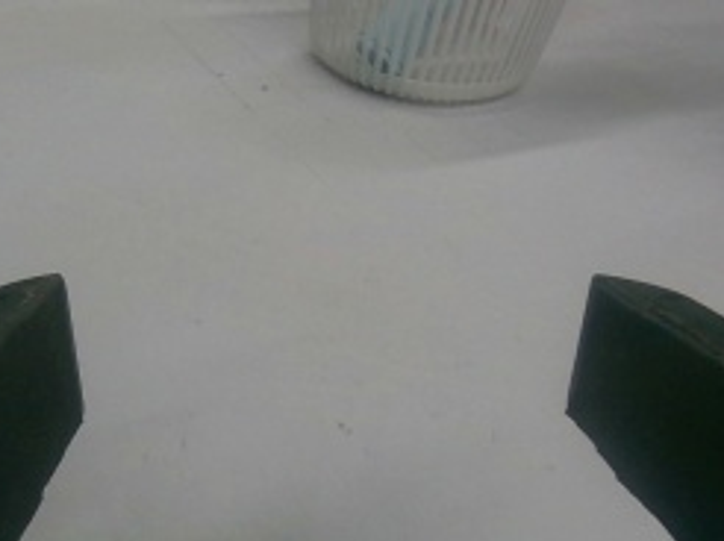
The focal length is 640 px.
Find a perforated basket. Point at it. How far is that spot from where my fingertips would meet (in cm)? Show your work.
Where the fingertips would meet: at (322, 325), depth ≈ 10.8 cm
Perforated basket: at (425, 51), depth ≈ 29.5 cm
Forward = object depth - fingertip depth = 29.5 - 10.8 = 18.7 cm
Right of the fingertips ≈ 5.6 cm
Down from the fingertips ≈ -13.6 cm
Straight-line distance = √(forward² + right² + down²) = √(18.7² + 5.6² + (-13.6)²) = 23.8 cm
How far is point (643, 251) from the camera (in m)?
0.254
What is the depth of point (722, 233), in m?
0.275
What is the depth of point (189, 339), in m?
0.186
